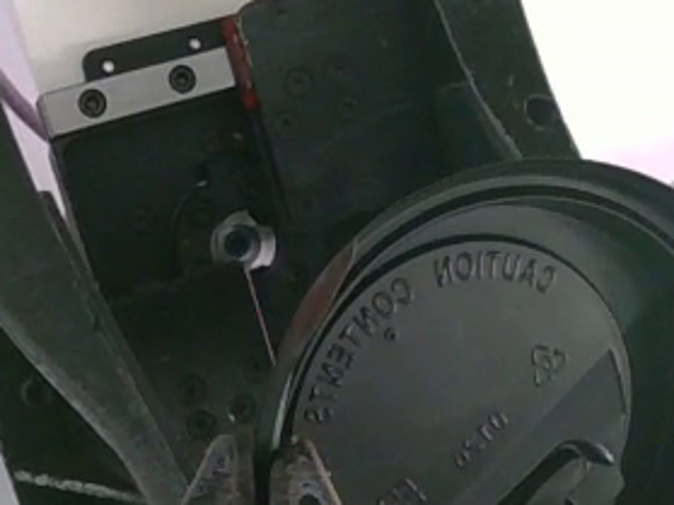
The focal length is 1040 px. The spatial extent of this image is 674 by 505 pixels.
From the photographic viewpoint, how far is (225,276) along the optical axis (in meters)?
0.224

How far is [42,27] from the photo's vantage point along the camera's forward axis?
221 millimetres

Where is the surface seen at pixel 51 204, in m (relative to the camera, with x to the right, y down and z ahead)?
(-0.054, -0.009, 0.193)

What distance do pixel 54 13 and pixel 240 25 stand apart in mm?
40

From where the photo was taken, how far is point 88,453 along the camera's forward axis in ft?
0.658

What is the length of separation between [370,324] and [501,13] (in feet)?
0.344

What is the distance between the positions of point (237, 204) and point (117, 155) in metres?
0.029

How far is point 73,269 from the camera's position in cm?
18.5

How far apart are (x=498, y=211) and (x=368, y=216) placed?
0.085 metres

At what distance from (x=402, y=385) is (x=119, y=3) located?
118 millimetres

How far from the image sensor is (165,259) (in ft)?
0.755

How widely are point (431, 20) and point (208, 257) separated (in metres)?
0.070

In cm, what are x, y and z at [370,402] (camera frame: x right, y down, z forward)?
(0.5, 2.2, 15.1)

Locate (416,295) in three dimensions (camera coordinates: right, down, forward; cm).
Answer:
(1.1, 0.6, 15.0)

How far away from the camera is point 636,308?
0.176 metres

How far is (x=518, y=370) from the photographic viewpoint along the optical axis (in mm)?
164

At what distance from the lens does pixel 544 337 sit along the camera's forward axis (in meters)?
0.166

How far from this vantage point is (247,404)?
0.736 ft
